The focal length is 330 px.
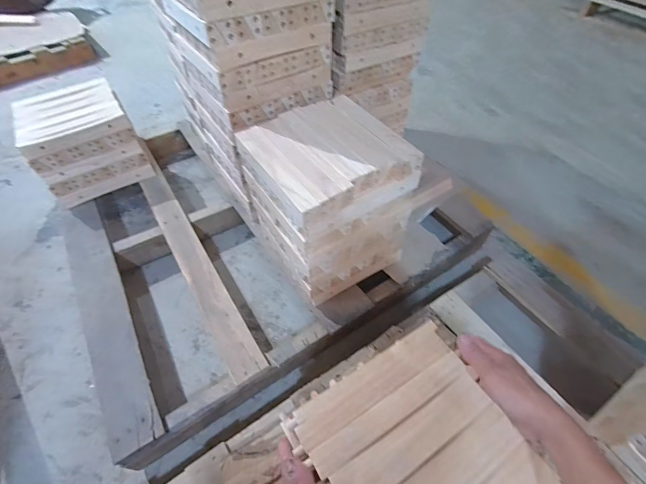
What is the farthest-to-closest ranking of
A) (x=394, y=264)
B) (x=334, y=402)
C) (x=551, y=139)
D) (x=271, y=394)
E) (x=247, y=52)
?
(x=551, y=139)
(x=394, y=264)
(x=271, y=394)
(x=247, y=52)
(x=334, y=402)

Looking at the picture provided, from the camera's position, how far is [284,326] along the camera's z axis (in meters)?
0.845

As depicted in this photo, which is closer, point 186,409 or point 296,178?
point 296,178

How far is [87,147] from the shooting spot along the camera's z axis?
882 millimetres

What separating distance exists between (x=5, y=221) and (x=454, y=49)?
229.6cm

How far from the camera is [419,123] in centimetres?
151.3

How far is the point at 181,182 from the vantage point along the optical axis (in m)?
1.200

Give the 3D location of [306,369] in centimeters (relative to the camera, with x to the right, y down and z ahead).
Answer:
(-3.9, 29.8, 77.7)

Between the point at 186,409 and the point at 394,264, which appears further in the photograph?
the point at 394,264

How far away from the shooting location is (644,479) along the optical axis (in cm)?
46.0

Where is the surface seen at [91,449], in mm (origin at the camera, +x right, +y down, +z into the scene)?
(-470, 423, 680)

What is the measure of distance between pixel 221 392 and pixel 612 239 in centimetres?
125.1

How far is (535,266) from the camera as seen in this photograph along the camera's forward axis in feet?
3.197

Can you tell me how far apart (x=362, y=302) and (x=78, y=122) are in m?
0.863

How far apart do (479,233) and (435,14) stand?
6.750 feet

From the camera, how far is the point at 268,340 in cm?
82.8

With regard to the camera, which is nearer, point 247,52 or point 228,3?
point 228,3

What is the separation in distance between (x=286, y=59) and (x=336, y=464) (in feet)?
2.348

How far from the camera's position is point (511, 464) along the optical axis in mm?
411

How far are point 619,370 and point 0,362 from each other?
1.383 meters

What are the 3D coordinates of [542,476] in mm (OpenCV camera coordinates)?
(265, 282, 403)

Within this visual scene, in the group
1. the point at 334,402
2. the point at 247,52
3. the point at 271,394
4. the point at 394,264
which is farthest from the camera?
the point at 394,264

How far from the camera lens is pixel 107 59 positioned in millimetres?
1869
